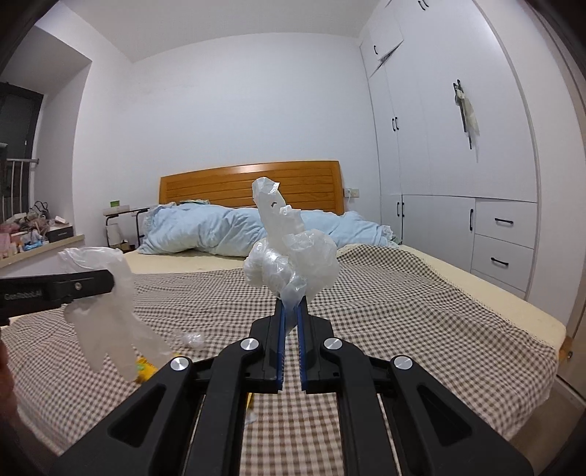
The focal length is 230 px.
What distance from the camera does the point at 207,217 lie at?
116.7 cm

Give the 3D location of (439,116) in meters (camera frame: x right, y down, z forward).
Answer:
(0.942, -0.801, 1.038)

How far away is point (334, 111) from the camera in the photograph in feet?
6.498

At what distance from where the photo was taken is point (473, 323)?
32.3cm

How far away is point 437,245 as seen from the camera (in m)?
1.324

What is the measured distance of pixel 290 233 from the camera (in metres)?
0.123

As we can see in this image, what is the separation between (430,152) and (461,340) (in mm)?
1384

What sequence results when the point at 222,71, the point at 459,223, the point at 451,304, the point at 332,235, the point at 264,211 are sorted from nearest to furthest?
the point at 264,211 → the point at 451,304 → the point at 332,235 → the point at 459,223 → the point at 222,71

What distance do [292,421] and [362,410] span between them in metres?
0.247

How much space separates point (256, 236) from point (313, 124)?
156.9 centimetres

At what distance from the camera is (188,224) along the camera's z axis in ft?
3.820

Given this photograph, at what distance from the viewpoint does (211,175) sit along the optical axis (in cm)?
194.4

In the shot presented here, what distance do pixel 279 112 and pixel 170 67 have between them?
4.865 ft

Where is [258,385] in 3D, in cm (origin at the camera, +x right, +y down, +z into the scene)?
(-1.1, 4.8, 6.4)

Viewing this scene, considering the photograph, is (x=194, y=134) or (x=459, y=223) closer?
(x=459, y=223)

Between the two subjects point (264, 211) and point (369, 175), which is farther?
point (369, 175)

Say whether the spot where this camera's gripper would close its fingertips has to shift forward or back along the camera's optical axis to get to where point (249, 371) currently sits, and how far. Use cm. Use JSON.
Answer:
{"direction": "back", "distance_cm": 6.2}

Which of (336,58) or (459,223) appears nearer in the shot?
(459,223)

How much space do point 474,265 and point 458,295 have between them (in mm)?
769

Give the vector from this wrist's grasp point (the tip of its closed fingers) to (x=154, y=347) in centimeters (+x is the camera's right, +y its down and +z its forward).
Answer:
(-10.5, 4.3, 0.5)

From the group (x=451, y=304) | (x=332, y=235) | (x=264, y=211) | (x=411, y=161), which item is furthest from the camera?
(x=411, y=161)

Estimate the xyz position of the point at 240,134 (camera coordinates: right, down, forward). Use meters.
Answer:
(-0.491, -1.042, 1.957)

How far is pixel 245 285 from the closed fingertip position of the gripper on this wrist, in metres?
0.591

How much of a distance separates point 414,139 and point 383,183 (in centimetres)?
69.6

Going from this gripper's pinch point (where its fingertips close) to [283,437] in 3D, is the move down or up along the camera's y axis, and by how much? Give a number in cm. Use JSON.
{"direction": "down", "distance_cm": 19.2}

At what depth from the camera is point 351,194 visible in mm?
2134

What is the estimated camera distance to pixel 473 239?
968 millimetres
